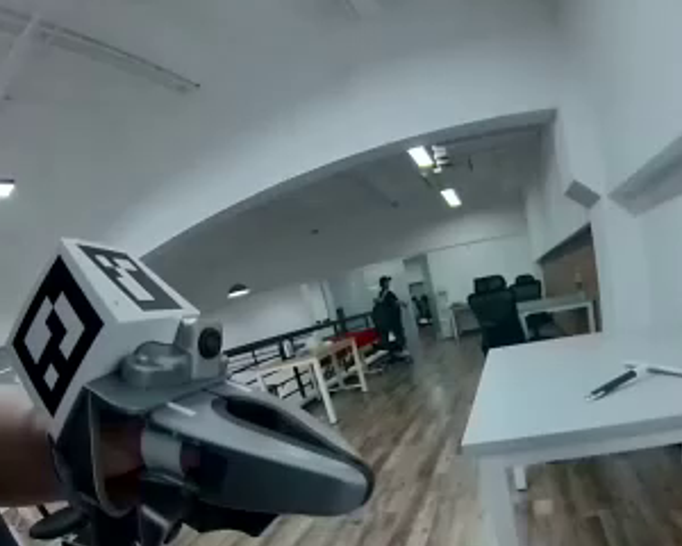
the spot at (619, 442)–the spot at (537, 447) distance (metres): 0.17
real distance the spot at (644, 230) to the spot at (644, 285) (metres): 0.34
camera depth of the spot at (644, 285) (metres): 1.61
more remote of the spot at (619, 442) and the spot at (333, 240): spot at (333, 240)
